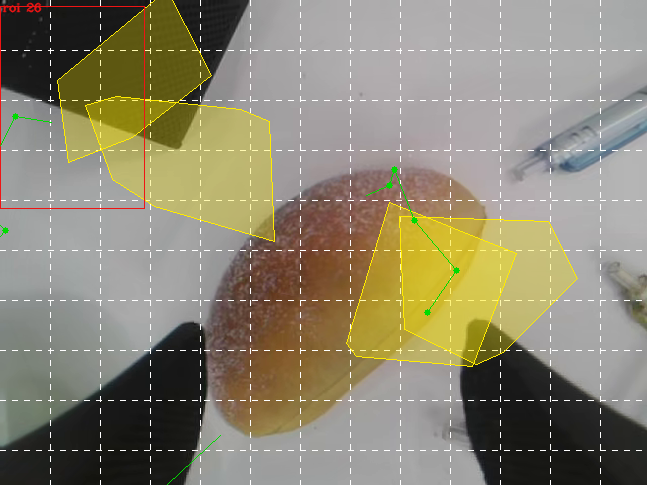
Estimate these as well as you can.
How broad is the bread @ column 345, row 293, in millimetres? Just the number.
58
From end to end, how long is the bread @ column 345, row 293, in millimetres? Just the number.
104
